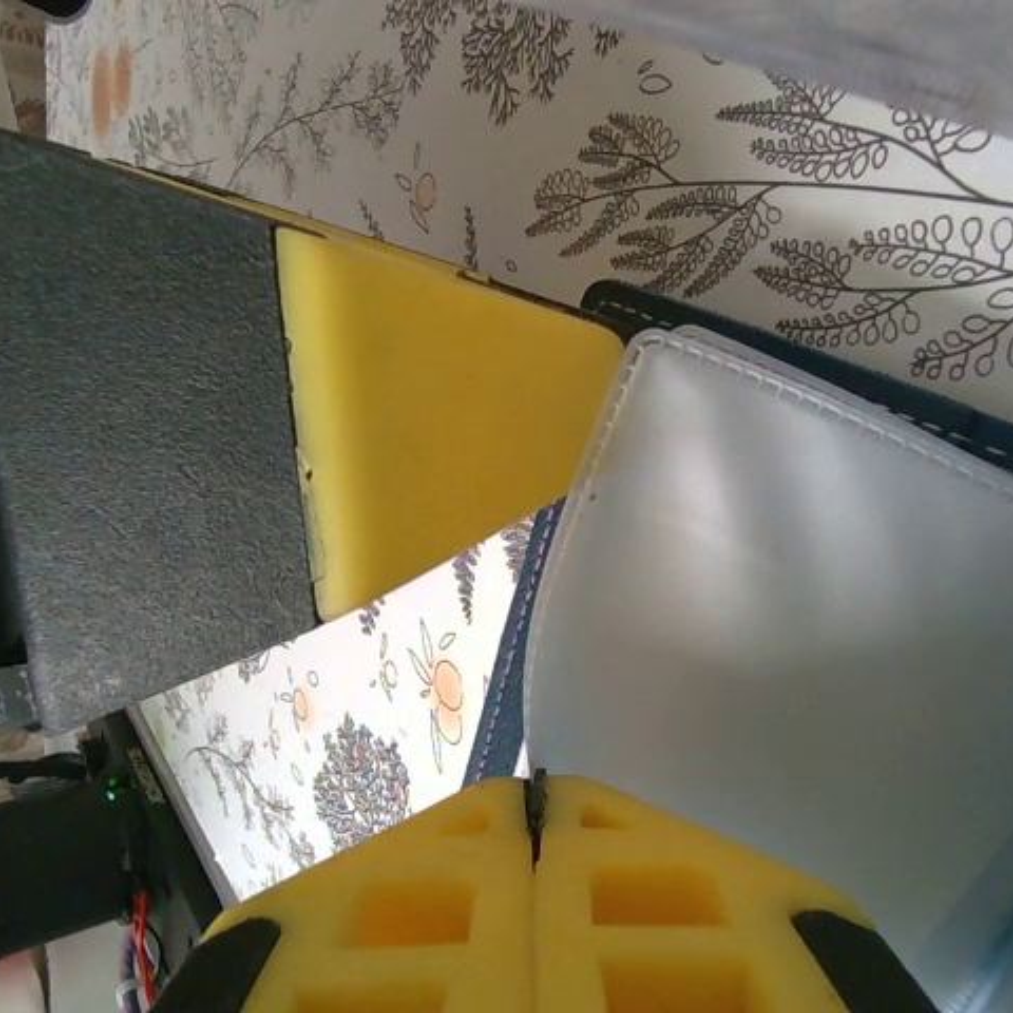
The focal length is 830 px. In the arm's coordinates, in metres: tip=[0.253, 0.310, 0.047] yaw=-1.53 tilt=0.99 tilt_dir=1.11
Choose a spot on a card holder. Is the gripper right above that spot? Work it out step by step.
Card holder: pixel (855, 634)
Spot straight below the gripper: (707, 763)
Gap right in the image ≈ 0.022 m
Gap up in the image ≈ 0.020 m
Image right, in the arm's axes = (cos(yaw), sin(yaw)) = (cos(-1.53), sin(-1.53)) = (0.041, -0.999)
Image up, in the arm's axes = (-sin(yaw), cos(yaw)) = (0.999, 0.041)
Move = gap right × image right + gap up × image up = 0.022 × (0.041, -0.999) + 0.020 × (0.999, 0.041) = (0.021, -0.021) m
Goal = tip + move = (0.253, 0.310) + (0.021, -0.021) = (0.274, 0.289) m
Distance to move = √(0.021² + (-0.021)²) = 0.030 m
Lined up (within 0.02 m)? 0.030 ≥ 0.02, so no
